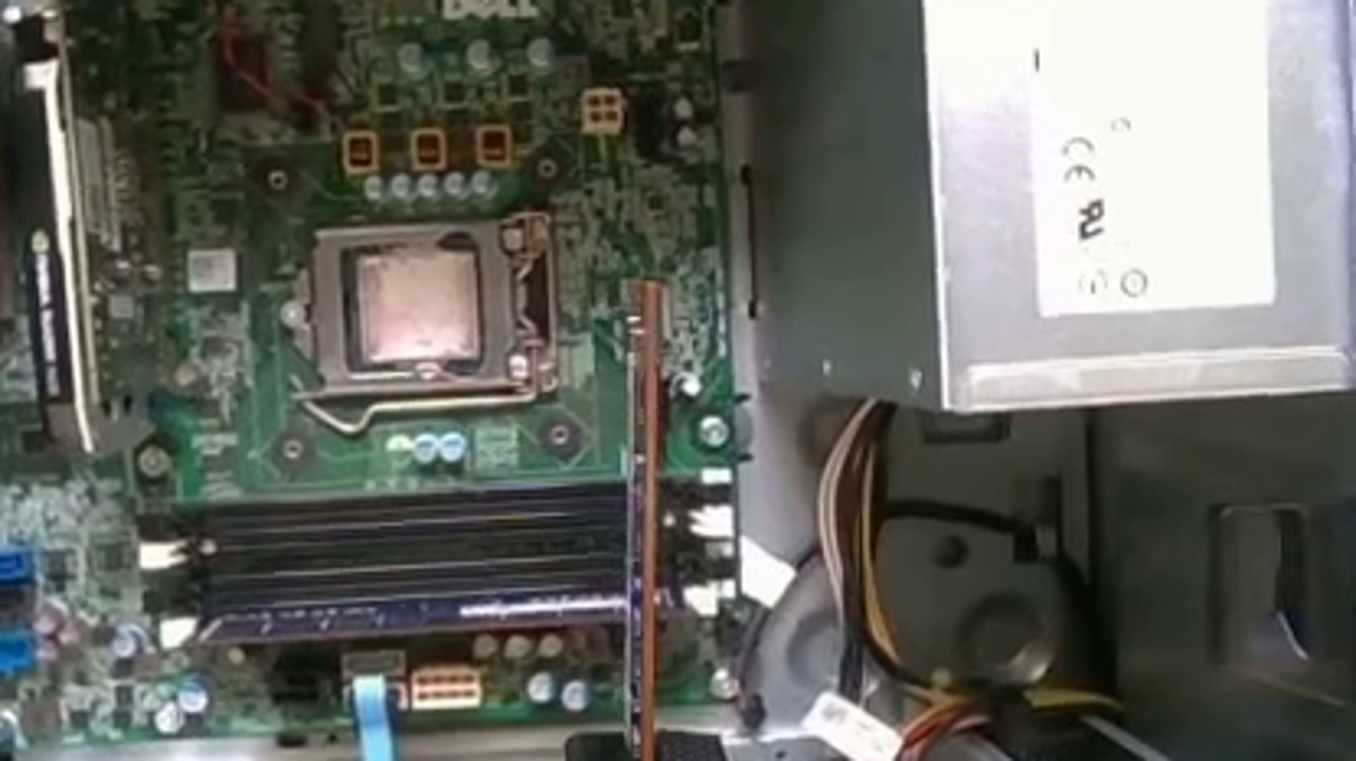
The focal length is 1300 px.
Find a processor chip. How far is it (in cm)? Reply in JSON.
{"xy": [416, 292], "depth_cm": 35.8}
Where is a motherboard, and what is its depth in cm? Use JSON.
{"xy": [256, 226], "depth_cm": 36.1}
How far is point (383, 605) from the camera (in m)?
0.352
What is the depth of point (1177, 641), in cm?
32.9
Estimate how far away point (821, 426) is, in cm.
38.0
